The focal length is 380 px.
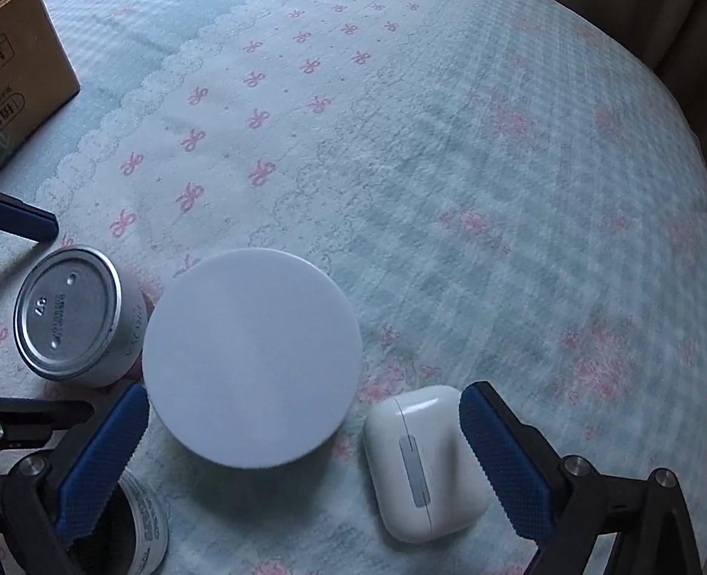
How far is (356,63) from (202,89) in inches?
4.09

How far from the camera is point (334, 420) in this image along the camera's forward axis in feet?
0.33

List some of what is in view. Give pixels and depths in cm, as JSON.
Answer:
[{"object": "pale blue bedspread", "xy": [422, 155], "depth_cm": 19.3}]

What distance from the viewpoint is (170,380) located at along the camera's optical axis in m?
0.10

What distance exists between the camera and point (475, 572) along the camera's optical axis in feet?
0.38

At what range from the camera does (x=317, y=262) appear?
0.531 ft

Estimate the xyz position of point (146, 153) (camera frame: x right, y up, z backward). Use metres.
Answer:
(-0.113, 0.075, -0.175)

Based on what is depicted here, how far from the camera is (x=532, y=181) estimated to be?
0.20 meters

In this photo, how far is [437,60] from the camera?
23.4 centimetres

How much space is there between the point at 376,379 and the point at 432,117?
15.6 centimetres

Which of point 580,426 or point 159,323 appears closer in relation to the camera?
point 159,323

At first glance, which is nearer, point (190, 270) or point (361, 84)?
point (190, 270)

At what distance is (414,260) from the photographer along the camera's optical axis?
0.17m

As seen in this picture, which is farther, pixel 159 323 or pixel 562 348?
pixel 562 348

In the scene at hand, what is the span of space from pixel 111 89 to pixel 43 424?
0.22 meters

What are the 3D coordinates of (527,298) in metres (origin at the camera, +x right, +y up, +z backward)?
(0.084, -0.006, -0.166)

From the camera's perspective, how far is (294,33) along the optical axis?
0.750 ft

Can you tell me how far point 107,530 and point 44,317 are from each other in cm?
8.1
